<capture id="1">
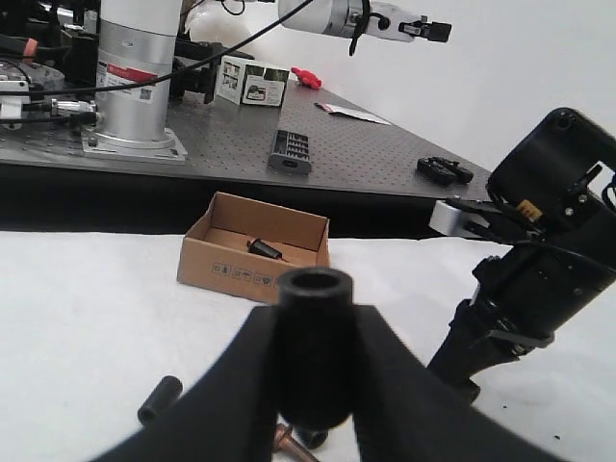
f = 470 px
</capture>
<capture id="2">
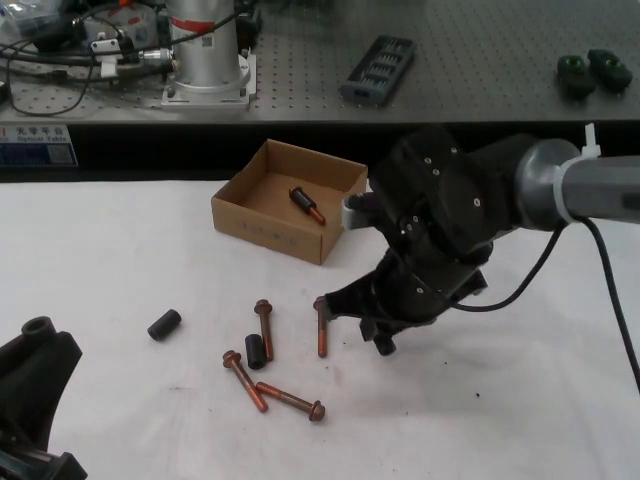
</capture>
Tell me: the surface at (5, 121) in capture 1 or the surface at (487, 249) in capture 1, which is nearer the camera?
That would be the surface at (5, 121) in capture 1.

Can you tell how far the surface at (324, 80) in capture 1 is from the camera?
Around 1830 millimetres.

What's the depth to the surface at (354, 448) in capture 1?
Maybe 345 millimetres.

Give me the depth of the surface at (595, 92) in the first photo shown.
That's 900 millimetres.

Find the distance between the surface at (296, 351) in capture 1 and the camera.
About 103 millimetres.

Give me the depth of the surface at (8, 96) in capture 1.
Depth: 601 millimetres.

